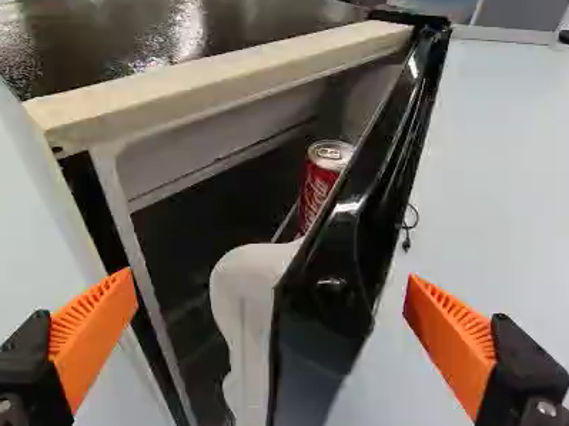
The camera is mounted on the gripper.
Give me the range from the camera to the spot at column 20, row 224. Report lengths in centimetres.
The camera is 116.7 cm from the spot at column 20, row 224.
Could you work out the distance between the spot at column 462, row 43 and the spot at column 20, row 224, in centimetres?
Just about 383.0 cm.
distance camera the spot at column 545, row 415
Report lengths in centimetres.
About 10.4 cm from the camera.
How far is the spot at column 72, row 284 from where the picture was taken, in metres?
About 1.007 m.
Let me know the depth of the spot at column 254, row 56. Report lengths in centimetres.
31.0 cm from the camera.
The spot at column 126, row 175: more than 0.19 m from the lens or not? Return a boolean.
true
